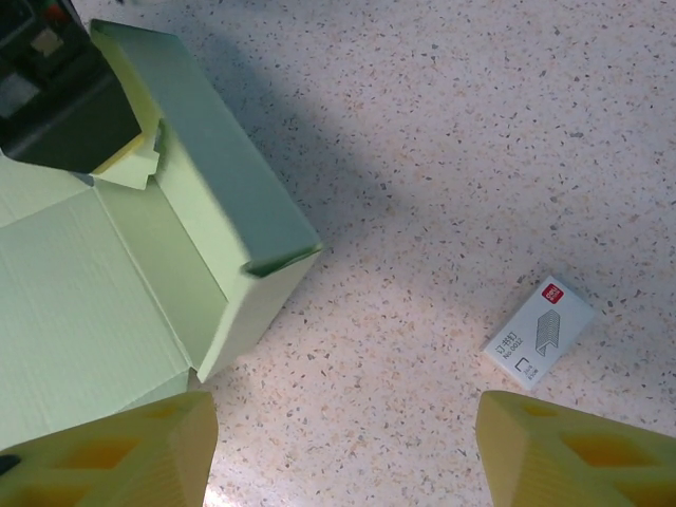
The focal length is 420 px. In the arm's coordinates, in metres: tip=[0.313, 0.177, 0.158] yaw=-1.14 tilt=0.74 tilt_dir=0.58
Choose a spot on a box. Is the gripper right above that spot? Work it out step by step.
Box: at (545, 326)
Going straight down, the gripper lands at: (381, 386)
Offset right in the picture ~ 0.086 m
Offset up in the picture ~ 0.029 m
Picture right, in the arm's axes = (cos(yaw), sin(yaw)) = (cos(-1.14), sin(-1.14)) = (0.418, -0.909)
Picture up, in the arm's axes = (-sin(yaw), cos(yaw)) = (0.909, 0.418)
Move = offset right * picture right + offset up * picture up = 0.086 * (0.418, -0.909) + 0.029 * (0.909, 0.418) = (0.062, -0.066) m
Target = tip + move = (0.313, 0.177) + (0.062, -0.066) = (0.375, 0.111) m
Length of the move = sqrt(0.062**2 + (-0.066)**2) = 0.091 m
Lined up (within 0.02 m)? 0.091 >= 0.02, so no
